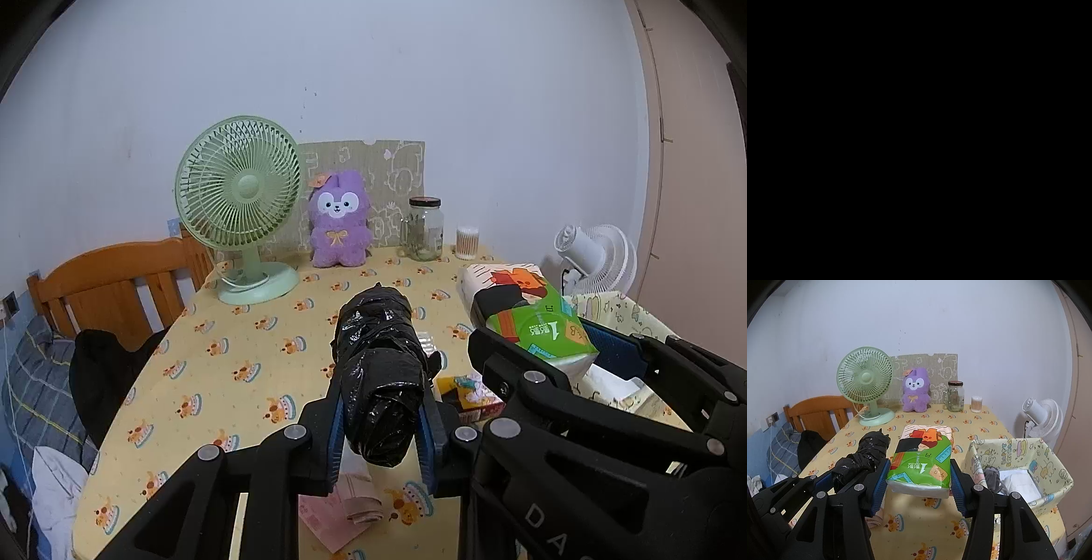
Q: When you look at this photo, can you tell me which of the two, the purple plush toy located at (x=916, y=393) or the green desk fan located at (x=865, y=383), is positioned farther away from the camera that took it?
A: The purple plush toy
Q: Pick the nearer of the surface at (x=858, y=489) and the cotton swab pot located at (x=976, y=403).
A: The surface at (x=858, y=489)
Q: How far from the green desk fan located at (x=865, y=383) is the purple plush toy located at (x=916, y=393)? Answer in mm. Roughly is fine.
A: 258 millimetres
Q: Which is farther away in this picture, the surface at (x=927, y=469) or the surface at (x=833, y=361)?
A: The surface at (x=833, y=361)
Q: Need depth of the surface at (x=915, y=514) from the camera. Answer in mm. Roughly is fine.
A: 213 millimetres
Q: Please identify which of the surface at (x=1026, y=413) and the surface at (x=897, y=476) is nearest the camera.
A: The surface at (x=897, y=476)
